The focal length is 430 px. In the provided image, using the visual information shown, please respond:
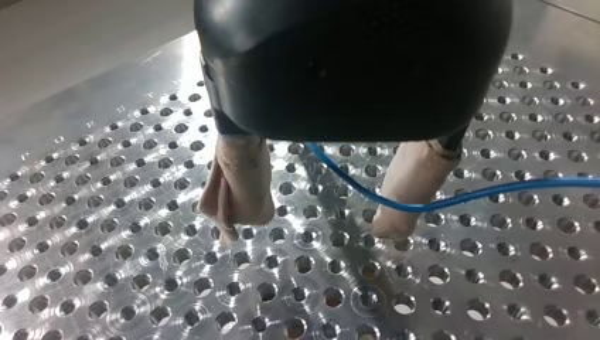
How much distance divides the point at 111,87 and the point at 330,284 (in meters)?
0.21

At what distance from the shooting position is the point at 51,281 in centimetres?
19.6

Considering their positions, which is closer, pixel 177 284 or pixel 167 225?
pixel 177 284

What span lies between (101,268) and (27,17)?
28.9 centimetres

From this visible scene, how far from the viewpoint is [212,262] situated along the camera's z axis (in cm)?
19.4

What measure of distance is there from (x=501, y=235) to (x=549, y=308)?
0.04 metres

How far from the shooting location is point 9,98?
29.4 centimetres

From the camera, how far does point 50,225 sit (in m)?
0.22

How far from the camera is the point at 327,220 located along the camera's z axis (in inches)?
7.98

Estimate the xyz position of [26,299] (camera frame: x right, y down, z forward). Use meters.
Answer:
(-0.123, 0.051, 0.191)

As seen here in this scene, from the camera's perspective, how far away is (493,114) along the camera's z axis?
0.24 metres

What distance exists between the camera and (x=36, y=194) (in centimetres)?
23.1

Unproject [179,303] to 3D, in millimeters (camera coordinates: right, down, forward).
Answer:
(-53, 51, 182)

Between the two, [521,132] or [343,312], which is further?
[521,132]

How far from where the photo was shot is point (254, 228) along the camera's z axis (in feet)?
0.67

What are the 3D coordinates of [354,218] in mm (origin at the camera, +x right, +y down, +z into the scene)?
(23, 17, 202)

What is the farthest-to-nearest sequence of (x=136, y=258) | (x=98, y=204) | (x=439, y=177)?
1. (x=98, y=204)
2. (x=136, y=258)
3. (x=439, y=177)

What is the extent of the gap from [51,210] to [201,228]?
8.3 cm

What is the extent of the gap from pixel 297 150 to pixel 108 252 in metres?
0.11

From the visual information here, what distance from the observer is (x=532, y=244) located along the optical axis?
0.18m

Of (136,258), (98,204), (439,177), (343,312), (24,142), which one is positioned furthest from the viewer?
(24,142)

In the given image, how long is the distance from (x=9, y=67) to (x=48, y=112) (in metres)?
0.08

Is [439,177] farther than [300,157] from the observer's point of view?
No
